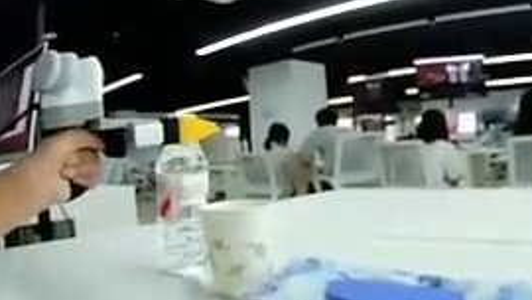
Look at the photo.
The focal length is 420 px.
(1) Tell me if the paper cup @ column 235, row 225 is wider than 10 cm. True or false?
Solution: False.
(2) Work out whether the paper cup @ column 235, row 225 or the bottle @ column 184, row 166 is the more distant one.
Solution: The bottle.
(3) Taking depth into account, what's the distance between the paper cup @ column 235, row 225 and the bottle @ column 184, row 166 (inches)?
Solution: 4.7 in.
